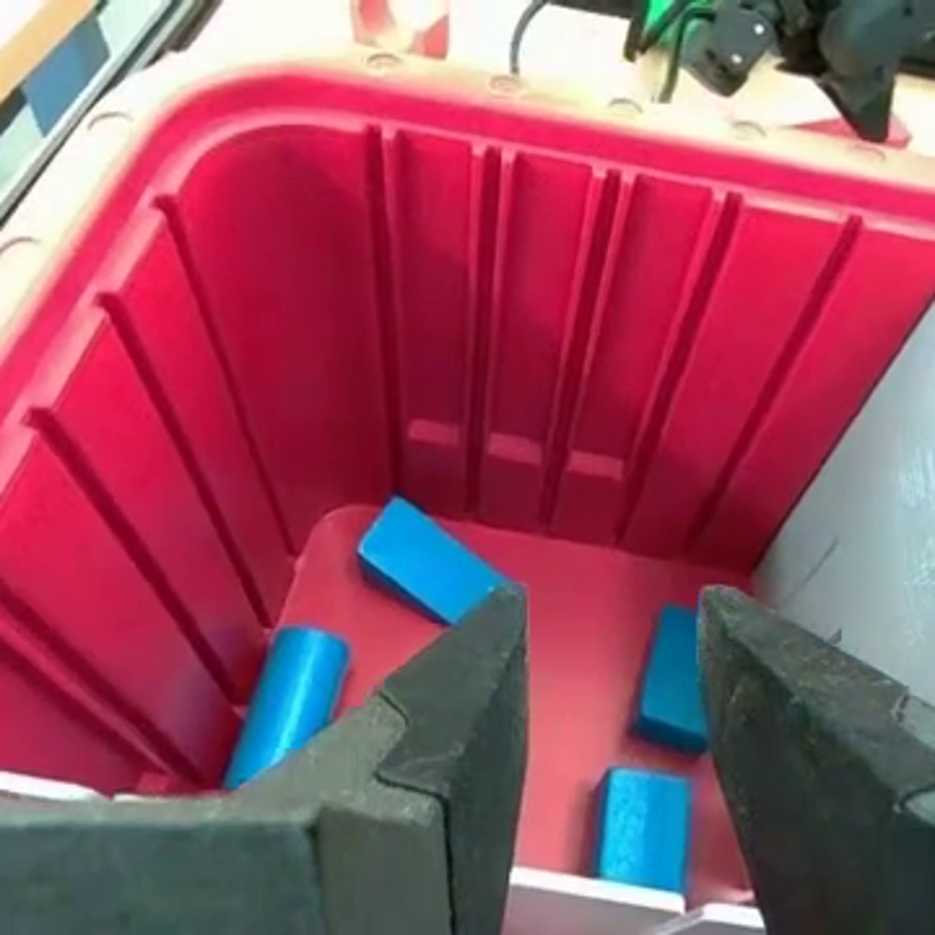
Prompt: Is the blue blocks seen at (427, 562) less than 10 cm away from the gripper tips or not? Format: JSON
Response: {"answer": false}

